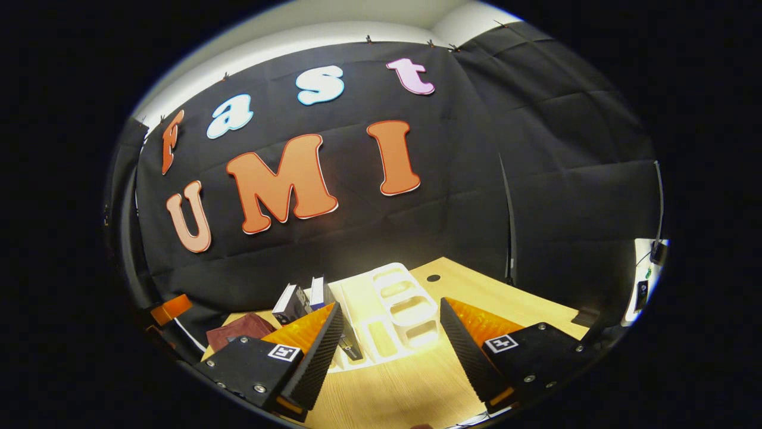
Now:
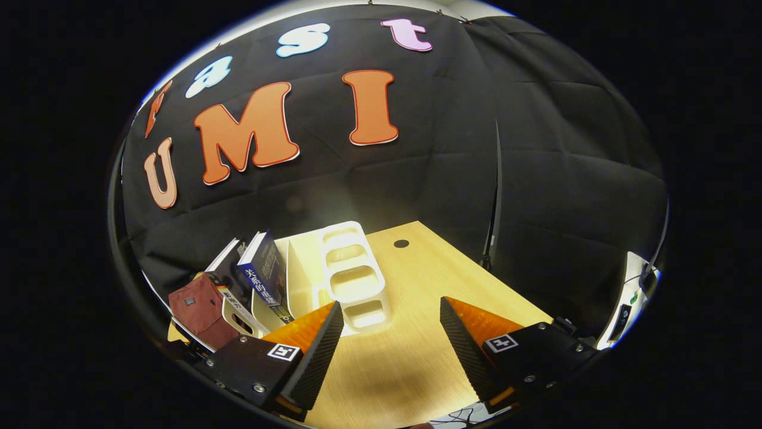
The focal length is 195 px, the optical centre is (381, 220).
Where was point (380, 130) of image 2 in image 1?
[405, 180]
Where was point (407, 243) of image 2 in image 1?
[438, 277]
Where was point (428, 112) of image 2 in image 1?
[441, 157]
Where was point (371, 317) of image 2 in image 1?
[426, 336]
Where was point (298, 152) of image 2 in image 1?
[337, 205]
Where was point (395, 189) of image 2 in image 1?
[423, 230]
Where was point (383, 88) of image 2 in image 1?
[402, 138]
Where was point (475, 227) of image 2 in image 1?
[495, 255]
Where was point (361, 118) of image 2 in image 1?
[388, 169]
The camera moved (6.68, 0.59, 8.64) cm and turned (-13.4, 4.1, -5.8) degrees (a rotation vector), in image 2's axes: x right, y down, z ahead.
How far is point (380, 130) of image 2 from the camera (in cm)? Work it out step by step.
Same point in image 1: (405, 180)
Lens distortion: too large to triangulate
Depth by eye ≈ 56.9 cm
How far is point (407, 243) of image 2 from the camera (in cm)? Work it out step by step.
Same point in image 1: (438, 277)
Lens distortion: too large to triangulate
Depth by eye ≈ 68.7 cm
